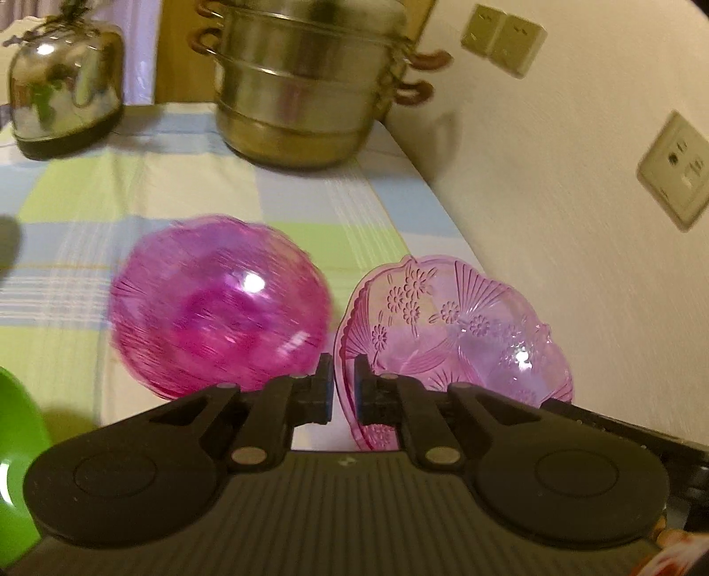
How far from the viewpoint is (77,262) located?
0.263 meters

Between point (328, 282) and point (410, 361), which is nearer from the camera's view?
point (410, 361)

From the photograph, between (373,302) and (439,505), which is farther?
(373,302)

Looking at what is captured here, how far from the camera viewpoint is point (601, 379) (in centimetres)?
27.4

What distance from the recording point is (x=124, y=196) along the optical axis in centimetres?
33.8

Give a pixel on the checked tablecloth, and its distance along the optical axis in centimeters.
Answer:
(110, 186), 34.0 centimeters

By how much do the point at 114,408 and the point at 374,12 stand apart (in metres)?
0.495

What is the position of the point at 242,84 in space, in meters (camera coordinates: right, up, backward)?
(-0.136, 0.255, -0.361)

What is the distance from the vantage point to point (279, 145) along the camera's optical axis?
0.411m

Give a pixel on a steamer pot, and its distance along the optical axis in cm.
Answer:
(306,89), 35.8 cm

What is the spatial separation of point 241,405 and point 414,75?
0.690 metres

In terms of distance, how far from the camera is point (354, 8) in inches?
11.71

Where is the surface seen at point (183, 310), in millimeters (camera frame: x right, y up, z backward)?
(-144, -26, -267)

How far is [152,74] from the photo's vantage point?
1.491 ft

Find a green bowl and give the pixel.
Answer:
[17, 442]

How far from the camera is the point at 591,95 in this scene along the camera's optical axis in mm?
257

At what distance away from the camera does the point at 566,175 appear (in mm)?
316

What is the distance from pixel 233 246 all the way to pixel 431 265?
0.179 metres

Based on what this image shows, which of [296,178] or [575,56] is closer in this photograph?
[575,56]

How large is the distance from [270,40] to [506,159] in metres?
0.349
